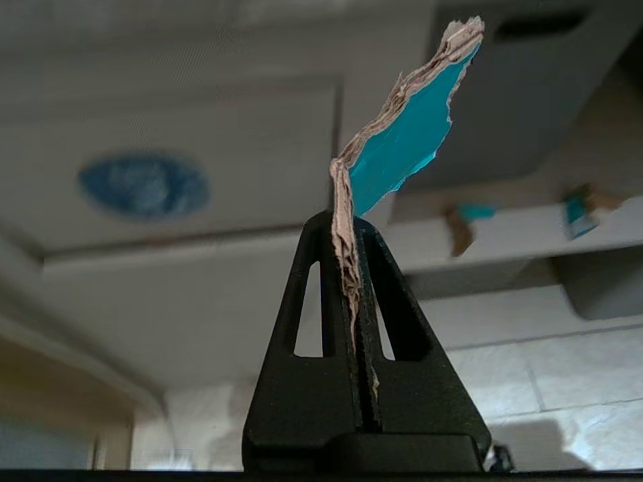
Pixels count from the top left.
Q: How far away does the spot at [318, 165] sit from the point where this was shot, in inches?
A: 13.8 in
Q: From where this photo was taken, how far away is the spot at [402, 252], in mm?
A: 588 mm
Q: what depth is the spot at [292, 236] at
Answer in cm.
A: 44.1 cm
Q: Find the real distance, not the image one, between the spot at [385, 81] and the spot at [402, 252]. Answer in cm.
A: 33.8 cm
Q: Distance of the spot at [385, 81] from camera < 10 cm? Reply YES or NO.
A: NO
